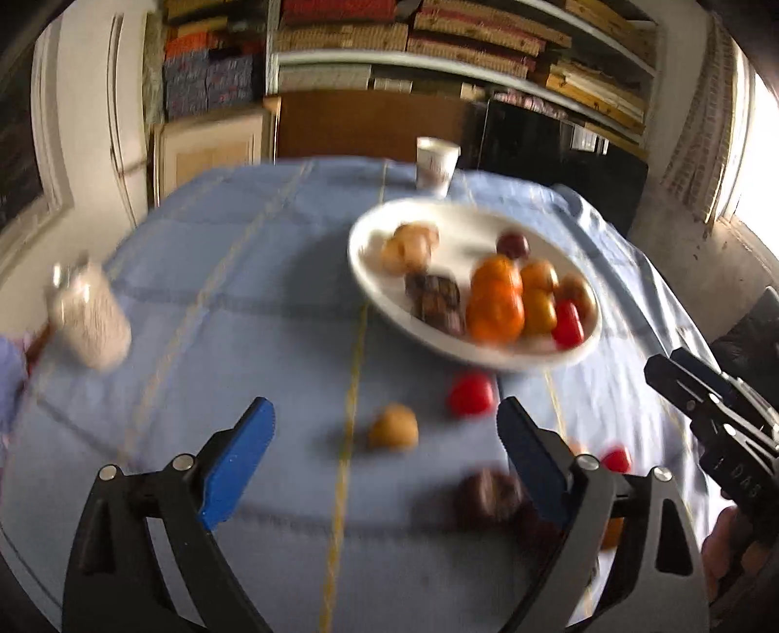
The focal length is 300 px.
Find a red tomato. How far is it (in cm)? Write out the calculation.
Pixel: (472, 396)
Endpoints: (447, 399), (494, 389)
Size in pixels = sqrt((494 - 447)^2 + (399 - 389)^2) = 48 px
Real size: about 3.1 cm
Depth = focal length * real size / size in pixels = 300 * 3.1 / 48 = 19.4 cm
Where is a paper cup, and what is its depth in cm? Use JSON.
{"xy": [436, 157], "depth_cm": 41.3}
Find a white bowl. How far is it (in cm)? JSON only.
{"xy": [469, 232], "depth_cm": 35.5}
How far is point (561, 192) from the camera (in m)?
0.588
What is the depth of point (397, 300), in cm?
25.5
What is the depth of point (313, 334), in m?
0.233
